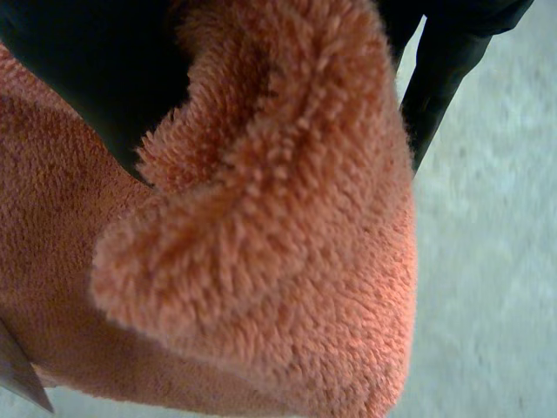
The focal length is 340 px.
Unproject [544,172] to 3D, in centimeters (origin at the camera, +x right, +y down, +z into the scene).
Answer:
(54.1, -6.7, 68.3)

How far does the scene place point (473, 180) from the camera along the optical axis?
0.629 m

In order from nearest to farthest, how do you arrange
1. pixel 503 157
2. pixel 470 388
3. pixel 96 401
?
1. pixel 96 401
2. pixel 470 388
3. pixel 503 157

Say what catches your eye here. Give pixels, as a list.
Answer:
- fluffy salmon-pink cloth [262, 245]

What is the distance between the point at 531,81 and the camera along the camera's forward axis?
732 millimetres

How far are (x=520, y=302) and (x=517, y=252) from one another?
90 mm

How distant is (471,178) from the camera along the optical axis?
0.629m

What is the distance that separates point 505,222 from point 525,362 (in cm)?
24.0

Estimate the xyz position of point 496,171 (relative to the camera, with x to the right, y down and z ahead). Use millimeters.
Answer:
(422, -65, 649)

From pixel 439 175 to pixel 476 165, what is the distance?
0.300ft

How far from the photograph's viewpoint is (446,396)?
52.1 cm

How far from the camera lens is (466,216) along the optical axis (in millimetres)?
606

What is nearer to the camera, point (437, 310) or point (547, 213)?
point (437, 310)

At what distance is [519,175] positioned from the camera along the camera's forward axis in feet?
2.176

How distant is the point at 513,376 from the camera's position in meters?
0.562

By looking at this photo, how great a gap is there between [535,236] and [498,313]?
178 mm

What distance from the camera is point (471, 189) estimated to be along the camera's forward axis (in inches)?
24.53
